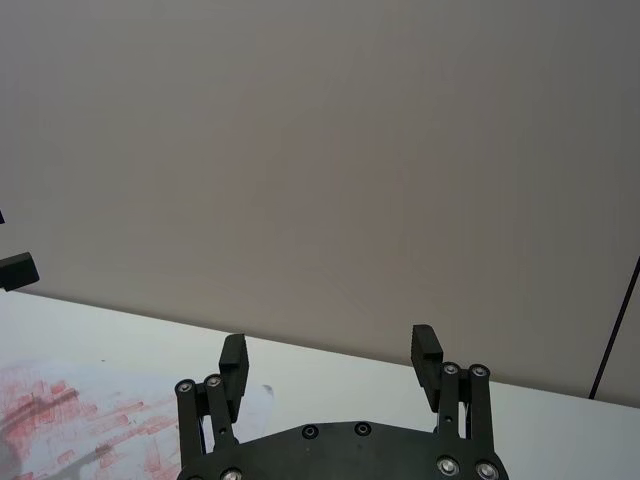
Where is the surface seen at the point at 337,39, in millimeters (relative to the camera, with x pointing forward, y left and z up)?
(326, -15, 167)

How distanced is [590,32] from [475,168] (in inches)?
4.73

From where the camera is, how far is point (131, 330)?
0.48 m

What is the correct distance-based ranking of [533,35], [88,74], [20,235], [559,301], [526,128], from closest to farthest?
1. [533,35]
2. [526,128]
3. [559,301]
4. [88,74]
5. [20,235]

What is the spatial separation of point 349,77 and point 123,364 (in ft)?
1.24

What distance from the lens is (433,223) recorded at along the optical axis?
1.208 feet

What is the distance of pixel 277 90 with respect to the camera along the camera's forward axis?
0.36 m

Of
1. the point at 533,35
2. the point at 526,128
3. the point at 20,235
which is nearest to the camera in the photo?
the point at 533,35

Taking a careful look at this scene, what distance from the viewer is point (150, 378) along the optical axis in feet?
1.35

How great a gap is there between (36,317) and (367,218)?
442 millimetres

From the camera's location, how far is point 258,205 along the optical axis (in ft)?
1.35

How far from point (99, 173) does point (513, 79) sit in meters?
0.43

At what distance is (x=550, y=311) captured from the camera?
1.217ft

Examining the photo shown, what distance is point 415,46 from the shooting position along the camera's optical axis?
312 mm

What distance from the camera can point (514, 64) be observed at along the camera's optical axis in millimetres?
298

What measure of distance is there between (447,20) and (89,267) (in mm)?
503

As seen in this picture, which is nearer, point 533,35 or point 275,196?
point 533,35

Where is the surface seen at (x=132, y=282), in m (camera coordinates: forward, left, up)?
(0.509, 0.242, -0.055)

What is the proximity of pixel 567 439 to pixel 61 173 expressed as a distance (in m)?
0.60

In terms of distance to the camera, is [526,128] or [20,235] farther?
[20,235]

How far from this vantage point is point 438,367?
147 millimetres

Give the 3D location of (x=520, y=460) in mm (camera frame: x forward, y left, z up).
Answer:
(334, -173, -189)

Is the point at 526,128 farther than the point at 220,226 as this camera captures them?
No
